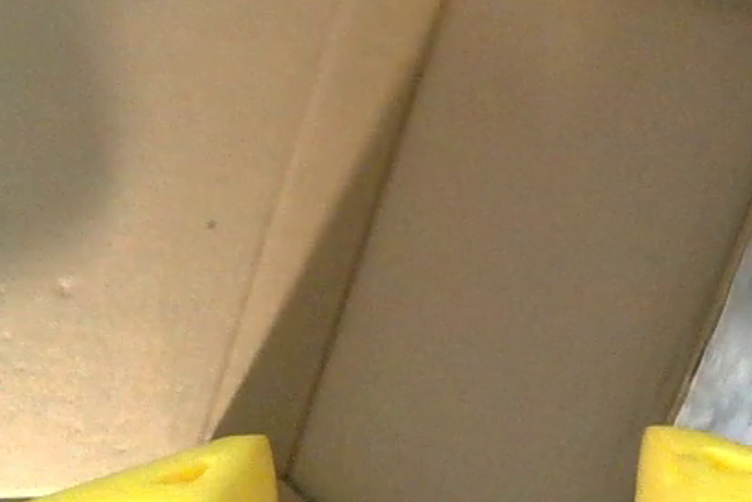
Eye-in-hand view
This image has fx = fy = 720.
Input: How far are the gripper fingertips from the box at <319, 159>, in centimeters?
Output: 23.0 cm
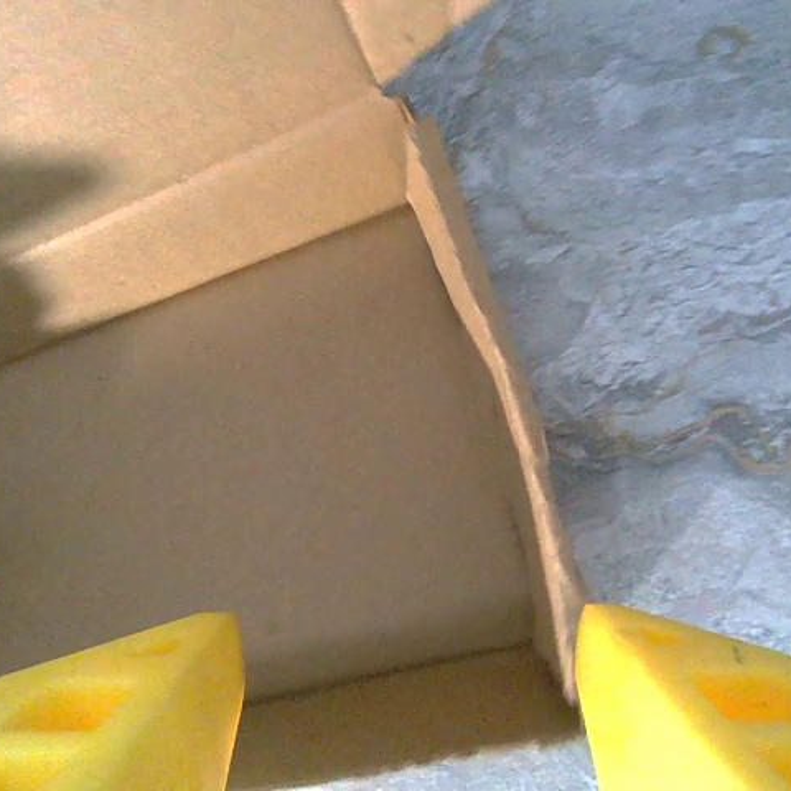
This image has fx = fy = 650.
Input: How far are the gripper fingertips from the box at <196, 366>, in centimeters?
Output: 17.4 cm
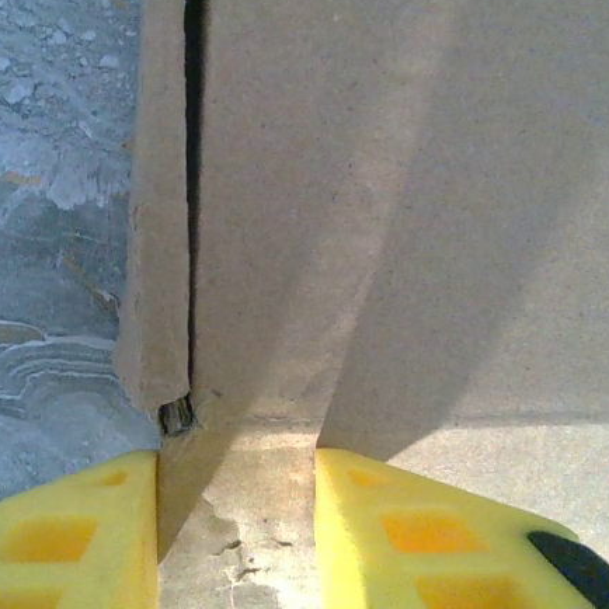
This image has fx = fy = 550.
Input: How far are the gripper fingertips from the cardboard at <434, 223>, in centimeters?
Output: 5.6 cm
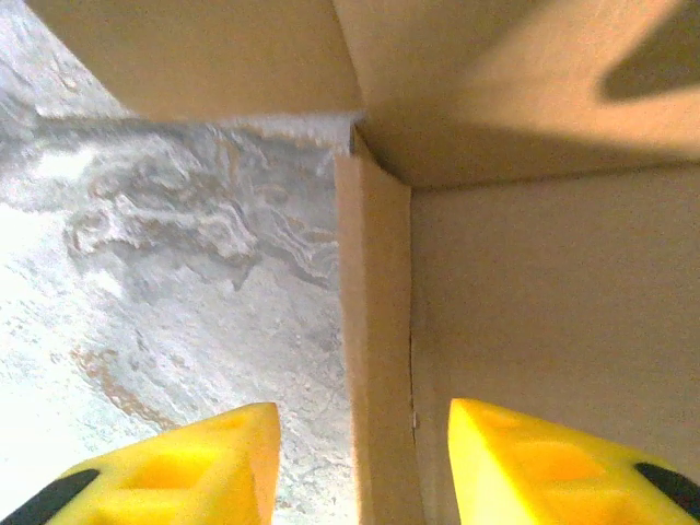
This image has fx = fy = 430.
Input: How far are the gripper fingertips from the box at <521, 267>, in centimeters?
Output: 8.4 cm
